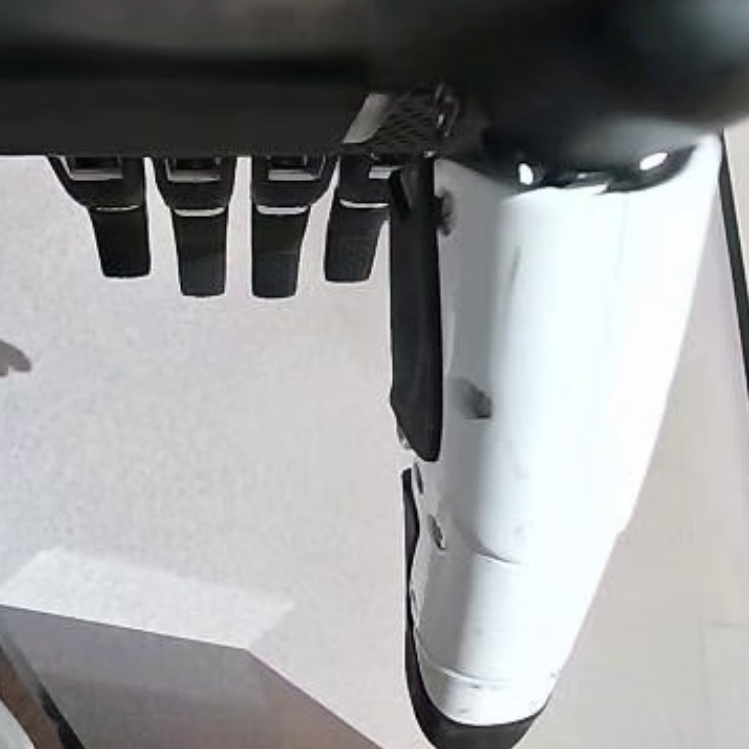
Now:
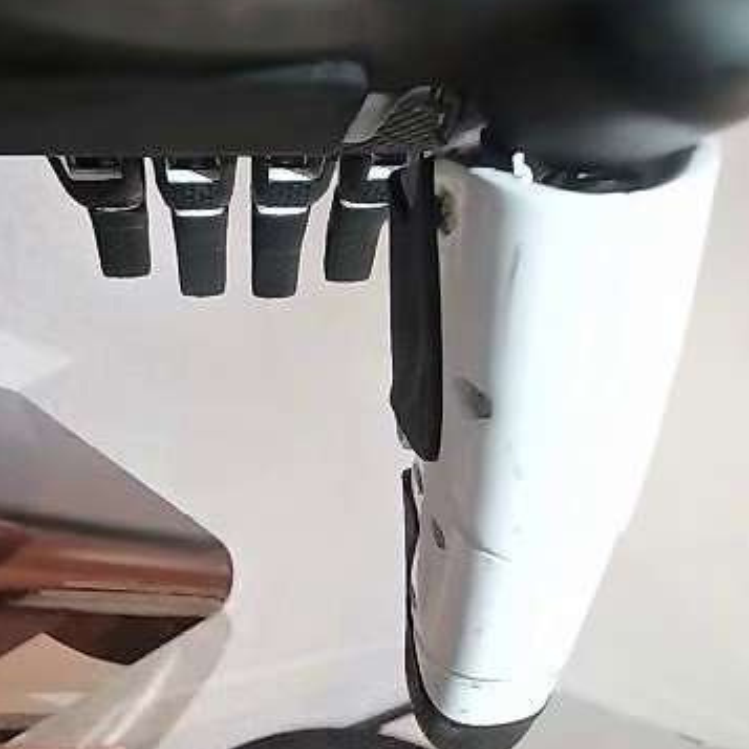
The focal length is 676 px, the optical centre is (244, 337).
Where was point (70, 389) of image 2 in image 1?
[303, 636]
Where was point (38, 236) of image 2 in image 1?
[261, 476]
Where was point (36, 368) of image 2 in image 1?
[270, 618]
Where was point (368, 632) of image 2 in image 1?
out of view
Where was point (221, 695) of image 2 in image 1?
out of view
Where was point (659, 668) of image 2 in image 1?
out of view
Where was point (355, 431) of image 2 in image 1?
[590, 638]
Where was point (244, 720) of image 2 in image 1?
out of view
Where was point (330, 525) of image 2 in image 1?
out of view
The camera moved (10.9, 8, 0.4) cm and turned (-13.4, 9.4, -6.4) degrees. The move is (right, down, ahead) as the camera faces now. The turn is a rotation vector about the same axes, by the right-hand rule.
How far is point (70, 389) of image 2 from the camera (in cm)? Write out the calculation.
In image 1: (303, 636)
Lens distortion: small
Without the rotation = (303, 636) rotated by (13.4, -9.4, 6.4) degrees = (168, 461)
Shift in x = 168 - 70 = 98 px
Pixels from centre = 168 - 244 = -76 px
Depth = (focal length * move right - pixels from centre * move ahead) / shift = (676 * 10.9 - (-76) * 0.4) / 98 = (7368.4 - (-30.4)) / 98 = 7398.8 / 98 = 75.5 cm
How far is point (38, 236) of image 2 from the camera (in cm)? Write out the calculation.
In image 1: (261, 476)
Lens distortion: small
Without the rotation = (261, 476) rotated by (13.4, -9.4, 6.4) degrees = (143, 311)
Shift in x = 143 - 38 = 105 px
Pixels from centre = 143 - 244 = -101 px
Depth = (focal length * move right - pixels from centre * move ahead) / shift = (676 * 10.9 - (-101) * 0.4) / 105 = (7368.4 - (-40.4)) / 105 = 7408.8 / 105 = 70.6 cm
